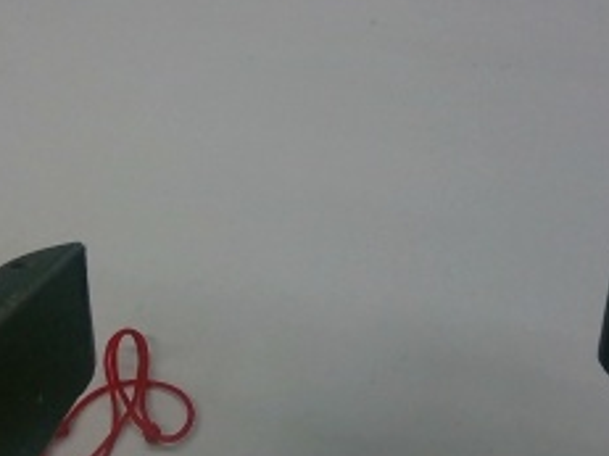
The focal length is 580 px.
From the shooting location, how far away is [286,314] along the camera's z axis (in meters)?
0.172

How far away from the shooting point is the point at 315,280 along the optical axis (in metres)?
0.179

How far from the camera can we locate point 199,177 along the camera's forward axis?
208 mm

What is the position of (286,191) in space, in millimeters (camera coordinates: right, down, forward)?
(-7, -13, 203)

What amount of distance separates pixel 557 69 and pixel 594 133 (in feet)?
0.129

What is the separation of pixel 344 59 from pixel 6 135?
143 millimetres

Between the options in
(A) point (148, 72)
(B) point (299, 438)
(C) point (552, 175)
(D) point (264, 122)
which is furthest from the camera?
(A) point (148, 72)

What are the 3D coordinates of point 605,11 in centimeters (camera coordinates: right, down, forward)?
(14.1, -10.1, 27.1)

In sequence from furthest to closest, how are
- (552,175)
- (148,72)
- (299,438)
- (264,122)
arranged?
(148,72) → (264,122) → (552,175) → (299,438)

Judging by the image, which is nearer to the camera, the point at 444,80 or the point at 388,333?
the point at 388,333

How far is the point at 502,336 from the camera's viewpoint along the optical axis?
0.166 meters

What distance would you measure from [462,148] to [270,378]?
0.113 m

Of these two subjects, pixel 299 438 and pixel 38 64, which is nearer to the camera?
pixel 299 438

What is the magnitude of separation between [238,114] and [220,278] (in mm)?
78

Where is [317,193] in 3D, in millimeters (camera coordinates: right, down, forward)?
(4, -12, 202)

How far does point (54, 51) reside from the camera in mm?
261

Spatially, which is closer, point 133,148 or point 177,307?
point 177,307

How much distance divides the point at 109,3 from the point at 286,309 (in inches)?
7.90

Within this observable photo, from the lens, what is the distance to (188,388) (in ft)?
0.517

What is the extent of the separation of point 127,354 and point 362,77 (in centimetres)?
14.8

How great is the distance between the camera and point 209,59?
9.98 inches

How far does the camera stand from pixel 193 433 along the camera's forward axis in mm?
149

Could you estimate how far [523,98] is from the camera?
0.762 ft
